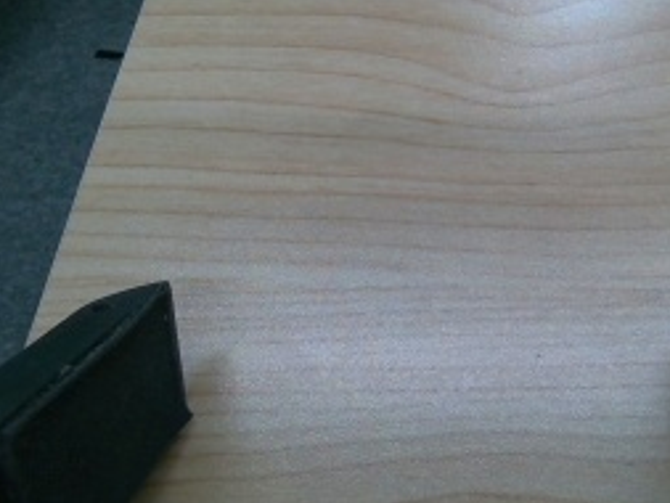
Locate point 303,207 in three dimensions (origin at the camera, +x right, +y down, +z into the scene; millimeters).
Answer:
(-6, -9, 117)

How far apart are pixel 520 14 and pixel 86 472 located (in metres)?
0.129

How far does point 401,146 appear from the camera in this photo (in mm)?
121

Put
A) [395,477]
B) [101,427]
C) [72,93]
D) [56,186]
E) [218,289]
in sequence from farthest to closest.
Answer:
1. [72,93]
2. [56,186]
3. [218,289]
4. [395,477]
5. [101,427]

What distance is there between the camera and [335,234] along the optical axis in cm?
11.3

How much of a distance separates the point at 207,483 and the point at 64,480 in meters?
0.034

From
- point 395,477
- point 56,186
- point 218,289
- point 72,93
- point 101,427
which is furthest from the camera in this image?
point 72,93

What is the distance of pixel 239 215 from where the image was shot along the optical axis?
0.386 feet

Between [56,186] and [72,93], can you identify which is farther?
[72,93]

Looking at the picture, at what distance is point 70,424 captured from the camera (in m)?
0.065

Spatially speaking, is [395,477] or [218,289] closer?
[395,477]

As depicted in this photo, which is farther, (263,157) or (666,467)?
(263,157)

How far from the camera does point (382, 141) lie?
0.401 ft

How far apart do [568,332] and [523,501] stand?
3.0cm

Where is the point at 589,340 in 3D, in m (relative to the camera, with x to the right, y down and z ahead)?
(0.045, 0.016, 0.096)

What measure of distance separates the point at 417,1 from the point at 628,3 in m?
0.052

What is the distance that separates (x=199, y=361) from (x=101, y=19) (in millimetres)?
1285

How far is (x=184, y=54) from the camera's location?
141 mm

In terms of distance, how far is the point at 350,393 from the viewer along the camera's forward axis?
98 millimetres

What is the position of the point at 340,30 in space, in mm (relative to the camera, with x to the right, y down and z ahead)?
(2, -52, 139)

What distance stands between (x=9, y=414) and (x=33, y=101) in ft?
3.987

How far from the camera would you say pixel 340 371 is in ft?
0.328

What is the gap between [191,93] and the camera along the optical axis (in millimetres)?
134
